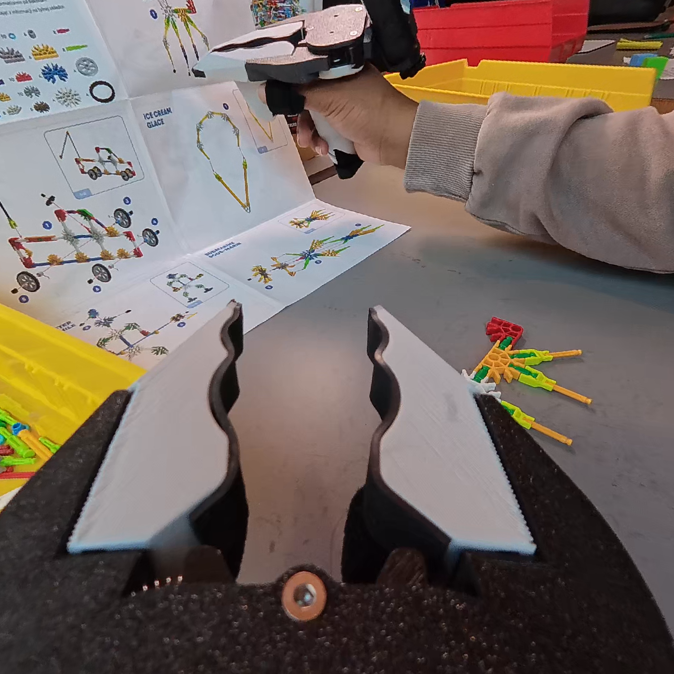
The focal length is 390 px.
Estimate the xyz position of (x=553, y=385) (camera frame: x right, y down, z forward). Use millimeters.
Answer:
(131, 31, 247)

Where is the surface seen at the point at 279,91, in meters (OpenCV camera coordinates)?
(-0.052, -0.212, 0.342)

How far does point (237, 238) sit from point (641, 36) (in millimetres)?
1279

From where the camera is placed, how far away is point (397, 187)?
53.1cm

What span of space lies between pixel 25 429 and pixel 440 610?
0.273 m

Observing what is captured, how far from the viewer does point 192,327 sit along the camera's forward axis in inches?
12.30

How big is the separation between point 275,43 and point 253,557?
0.380 meters

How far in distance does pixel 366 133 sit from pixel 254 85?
109 millimetres

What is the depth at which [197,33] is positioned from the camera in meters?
0.377

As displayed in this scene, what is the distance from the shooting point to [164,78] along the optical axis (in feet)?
1.169

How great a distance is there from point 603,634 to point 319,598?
0.038m

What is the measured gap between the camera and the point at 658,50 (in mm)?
910

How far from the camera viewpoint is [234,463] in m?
0.074

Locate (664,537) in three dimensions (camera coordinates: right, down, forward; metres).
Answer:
(0.146, 0.091, 0.182)

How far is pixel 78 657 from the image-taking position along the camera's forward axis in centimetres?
4.3

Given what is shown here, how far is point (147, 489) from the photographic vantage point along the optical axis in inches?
2.64

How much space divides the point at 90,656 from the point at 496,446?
7.4 cm

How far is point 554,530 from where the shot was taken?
0.217 feet
